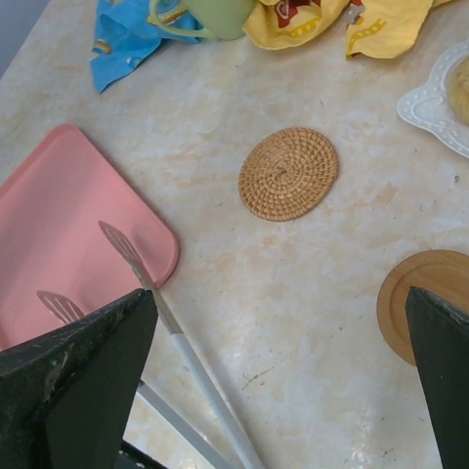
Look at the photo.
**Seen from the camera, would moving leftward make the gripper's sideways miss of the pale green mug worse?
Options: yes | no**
no

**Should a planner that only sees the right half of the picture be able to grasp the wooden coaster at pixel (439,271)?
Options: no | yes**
yes

